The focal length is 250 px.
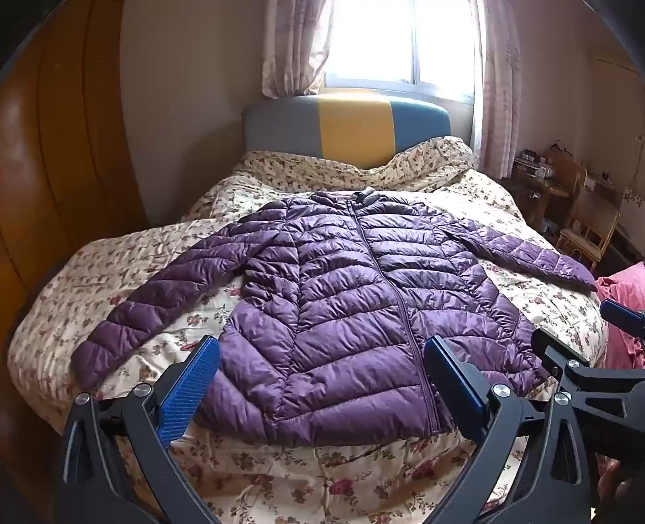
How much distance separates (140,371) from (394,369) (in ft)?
1.084

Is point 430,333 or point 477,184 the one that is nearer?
point 430,333

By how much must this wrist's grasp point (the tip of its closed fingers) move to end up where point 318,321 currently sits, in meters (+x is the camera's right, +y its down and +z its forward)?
(-0.005, 0.032, 0.173)

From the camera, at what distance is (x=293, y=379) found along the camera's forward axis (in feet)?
0.750

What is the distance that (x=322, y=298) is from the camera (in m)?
0.342

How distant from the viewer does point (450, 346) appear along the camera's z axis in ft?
0.819

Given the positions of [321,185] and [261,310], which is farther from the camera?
[321,185]

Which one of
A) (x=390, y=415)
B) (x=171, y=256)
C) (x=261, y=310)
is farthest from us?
(x=171, y=256)

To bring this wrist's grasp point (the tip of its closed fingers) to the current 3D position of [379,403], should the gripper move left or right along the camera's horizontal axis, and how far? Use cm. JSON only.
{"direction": "right", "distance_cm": 5.3}

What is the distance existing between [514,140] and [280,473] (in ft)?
6.548

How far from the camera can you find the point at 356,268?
1.253ft

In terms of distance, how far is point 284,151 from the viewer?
3.636 feet

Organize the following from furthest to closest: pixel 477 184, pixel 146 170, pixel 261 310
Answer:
1. pixel 146 170
2. pixel 477 184
3. pixel 261 310

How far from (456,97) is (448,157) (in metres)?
0.646

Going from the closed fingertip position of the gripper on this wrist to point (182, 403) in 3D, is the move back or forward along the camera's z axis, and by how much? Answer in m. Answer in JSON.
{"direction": "back", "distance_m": 0.059}

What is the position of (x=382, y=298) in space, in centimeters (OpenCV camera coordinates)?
(8.2, 4.0, 32.7)

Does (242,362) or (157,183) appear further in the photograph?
(157,183)

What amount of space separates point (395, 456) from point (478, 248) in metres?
0.433

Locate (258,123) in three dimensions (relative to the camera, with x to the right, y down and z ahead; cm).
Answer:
(-32.1, -72.2, 105.3)

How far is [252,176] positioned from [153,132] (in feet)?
3.155

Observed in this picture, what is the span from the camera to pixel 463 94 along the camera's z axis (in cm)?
120.8

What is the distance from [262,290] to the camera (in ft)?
1.194

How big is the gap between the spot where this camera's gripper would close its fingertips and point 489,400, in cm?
9.1

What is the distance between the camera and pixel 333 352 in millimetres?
259

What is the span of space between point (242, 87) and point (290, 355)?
154.5cm

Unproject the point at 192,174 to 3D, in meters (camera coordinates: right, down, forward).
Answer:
(-0.880, -0.638, 1.428)

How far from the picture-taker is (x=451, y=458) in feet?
0.643
